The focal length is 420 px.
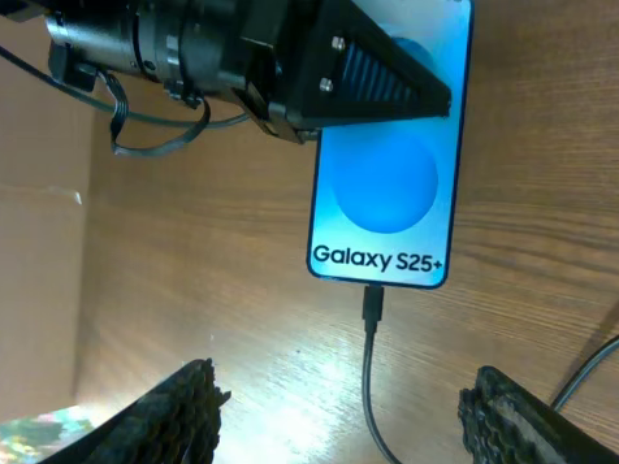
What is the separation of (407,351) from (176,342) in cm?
34.3

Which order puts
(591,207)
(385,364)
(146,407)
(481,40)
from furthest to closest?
(385,364), (481,40), (591,207), (146,407)

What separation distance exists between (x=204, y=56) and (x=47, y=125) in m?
0.703

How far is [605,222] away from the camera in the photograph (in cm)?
20.0

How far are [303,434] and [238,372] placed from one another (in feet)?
0.342

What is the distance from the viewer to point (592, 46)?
20.8 centimetres

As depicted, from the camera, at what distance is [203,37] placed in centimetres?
20.0

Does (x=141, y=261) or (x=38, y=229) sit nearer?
(x=141, y=261)

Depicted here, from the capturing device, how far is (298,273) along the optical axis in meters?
0.372

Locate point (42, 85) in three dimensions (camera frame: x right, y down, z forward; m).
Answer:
(-0.453, -0.251, 0.755)

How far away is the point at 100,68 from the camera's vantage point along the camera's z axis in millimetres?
237

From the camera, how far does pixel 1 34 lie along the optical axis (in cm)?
68.6

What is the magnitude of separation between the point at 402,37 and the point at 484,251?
0.433 ft

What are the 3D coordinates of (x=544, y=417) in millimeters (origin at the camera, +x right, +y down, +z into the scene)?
(39, 31, 67)

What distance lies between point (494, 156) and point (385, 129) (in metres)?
0.074

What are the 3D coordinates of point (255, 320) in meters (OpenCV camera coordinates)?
(-0.051, 0.086, 0.416)

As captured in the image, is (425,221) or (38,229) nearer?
(425,221)

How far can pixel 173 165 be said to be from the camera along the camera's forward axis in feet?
1.853

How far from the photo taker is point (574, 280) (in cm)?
21.0

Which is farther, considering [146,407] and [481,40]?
[481,40]

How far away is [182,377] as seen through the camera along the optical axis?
89mm

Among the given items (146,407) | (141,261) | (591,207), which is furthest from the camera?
(141,261)

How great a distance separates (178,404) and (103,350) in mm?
730
